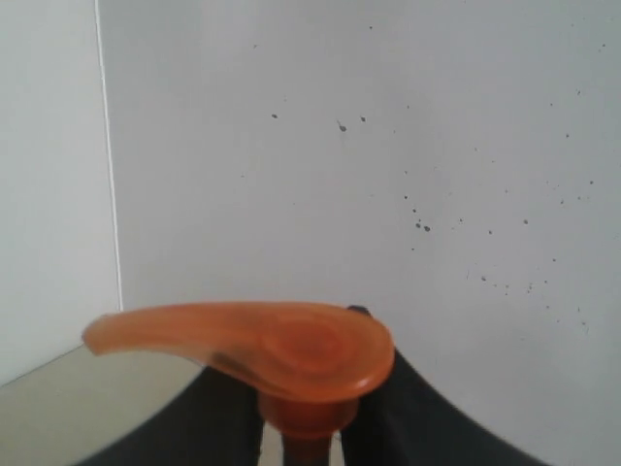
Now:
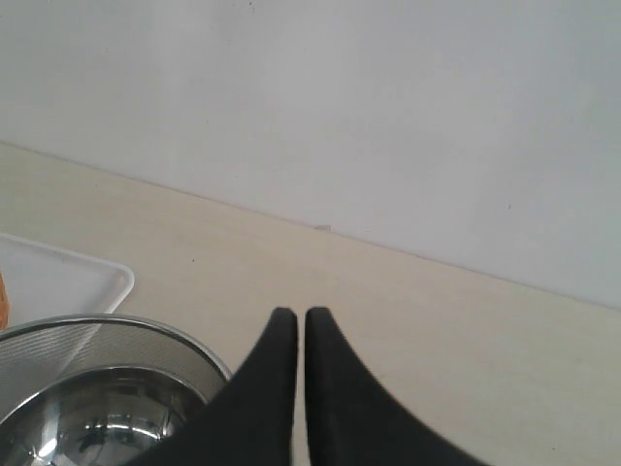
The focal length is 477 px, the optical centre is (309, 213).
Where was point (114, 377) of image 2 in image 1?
out of view
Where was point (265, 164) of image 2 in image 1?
out of view
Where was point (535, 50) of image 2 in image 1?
out of view
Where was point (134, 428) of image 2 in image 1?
out of view
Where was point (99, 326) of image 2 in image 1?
out of view
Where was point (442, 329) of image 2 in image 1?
out of view
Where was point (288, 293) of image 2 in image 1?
out of view
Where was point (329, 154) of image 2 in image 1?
out of view
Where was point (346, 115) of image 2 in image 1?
out of view
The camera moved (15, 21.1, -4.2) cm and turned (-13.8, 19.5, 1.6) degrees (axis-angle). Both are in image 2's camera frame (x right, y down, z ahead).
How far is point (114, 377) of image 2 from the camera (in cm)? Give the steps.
In image 1: out of view, so can't triangulate
Estimated depth ≈ 31.2 cm
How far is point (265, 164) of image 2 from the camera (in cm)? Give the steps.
In image 1: out of view, so can't triangulate
Estimated depth ≈ 62.0 cm
